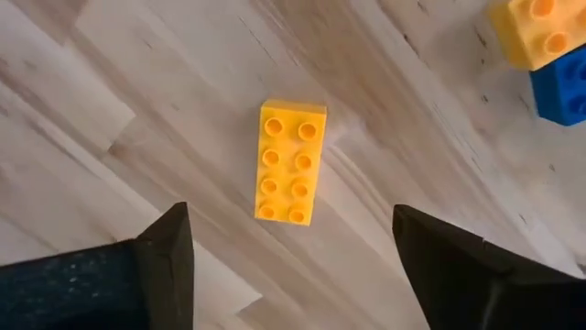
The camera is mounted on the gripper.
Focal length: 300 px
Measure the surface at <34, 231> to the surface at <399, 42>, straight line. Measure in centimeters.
About 27.1 centimeters.
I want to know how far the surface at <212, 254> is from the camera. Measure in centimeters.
Approximately 20.6 centimeters.
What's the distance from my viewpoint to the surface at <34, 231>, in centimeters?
21.2 centimeters, roughly.
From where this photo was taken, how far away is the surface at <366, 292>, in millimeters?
The camera is 210 millimeters from the surface at <366, 292>.
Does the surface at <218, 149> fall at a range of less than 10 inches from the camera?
yes
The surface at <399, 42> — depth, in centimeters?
14.3 centimeters or so.
